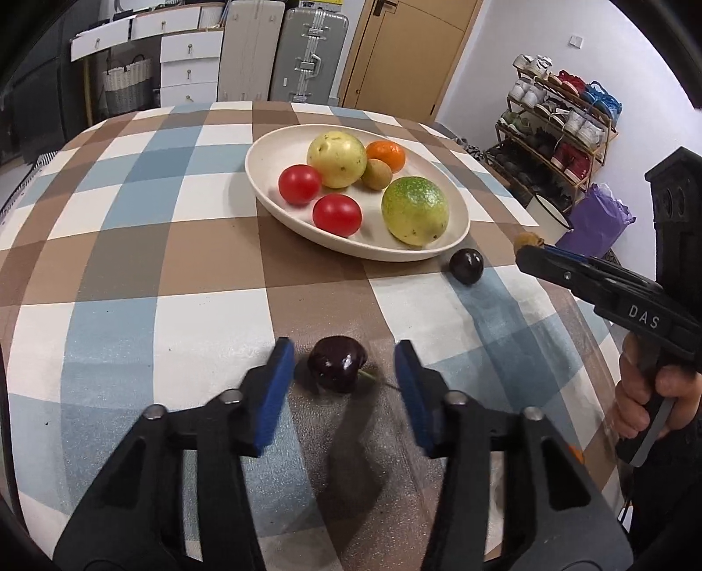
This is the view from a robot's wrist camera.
From where this photo was taken, how far away is the cream oval plate at (267, 150)?
a: 22.0 centimeters b: 6.4 centimeters c: 11.9 centimeters d: 40.9 centimeters
Answer: a
Answer this for the image: pixel (308, 113) closer to the camera than the dark cherry at (337, 369)?
a: Yes b: No
Answer: b
I'd like the distance from the camera to pixel (285, 314).
a: 14.4 centimeters b: 7.7 centimeters
Answer: a
Give me the range from the camera to pixel (534, 213).
a: 196.9 centimeters b: 98.4 centimeters c: 393.7 centimeters
Answer: b
